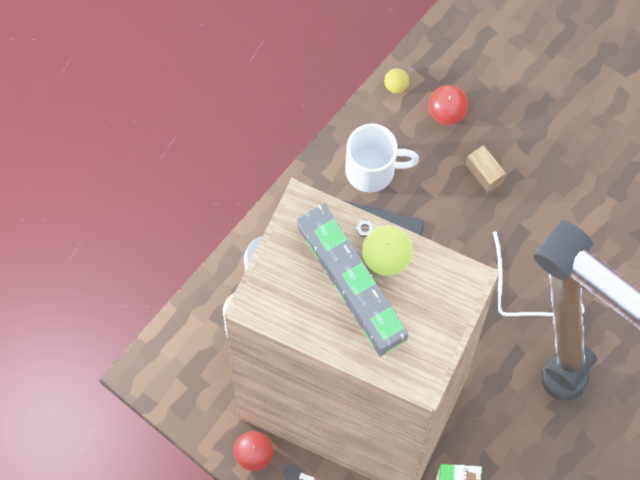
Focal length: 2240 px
| extra camera distance the block at (485, 168) compared to the box at (352, 279) (centimetres) | 69 |
| which nearer the ball at (396, 80) or point (29, 9) | ball at (396, 80) |
| the block at (485, 168)–the ball at (396, 80) distance (centimetres) | 20 |
| distance from camera to point (404, 71) (centimetres) | 362 |
| the mug at (374, 158) camera depth (centimetres) | 360 |
| depth of point (365, 155) (centimetres) | 360 |
| depth reading for point (362, 165) (centimetres) | 360 |
